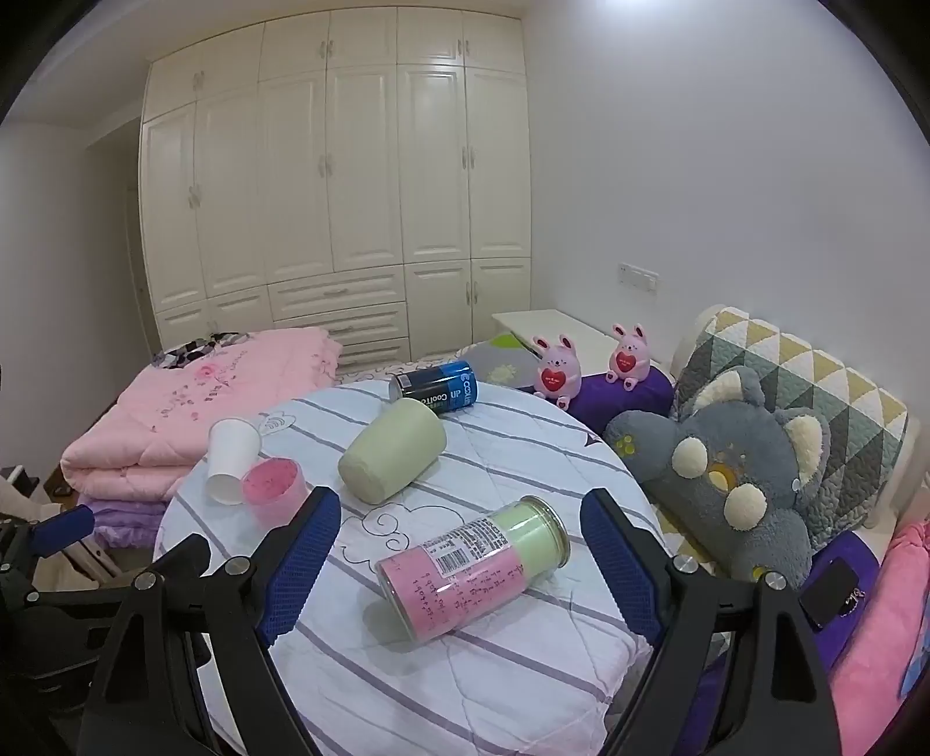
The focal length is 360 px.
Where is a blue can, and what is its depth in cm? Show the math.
Pixel: (447, 387)
Edge pixels: (390, 400), (477, 381)
Apparent span = √((477 - 390)² + (400 - 381)²) = 89 px
Physical span ≈ 11.8 cm
Distance = focal length · physical span / apparent span = 360 · 11.8 / 89 = 47.7 cm
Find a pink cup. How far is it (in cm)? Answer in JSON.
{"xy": [272, 487], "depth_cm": 30.8}
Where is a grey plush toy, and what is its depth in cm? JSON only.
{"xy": [737, 468], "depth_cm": 53.4}
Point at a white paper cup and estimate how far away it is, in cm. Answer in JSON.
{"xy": [233, 447], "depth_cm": 33.6}
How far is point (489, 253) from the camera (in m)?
1.950
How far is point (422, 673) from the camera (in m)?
0.188
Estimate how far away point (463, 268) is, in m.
1.959
